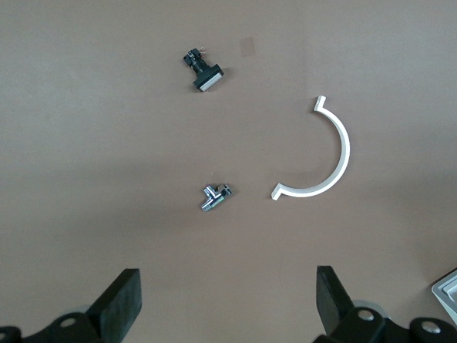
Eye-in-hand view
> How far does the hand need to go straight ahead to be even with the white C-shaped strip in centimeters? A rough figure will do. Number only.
36
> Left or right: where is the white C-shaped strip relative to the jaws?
right
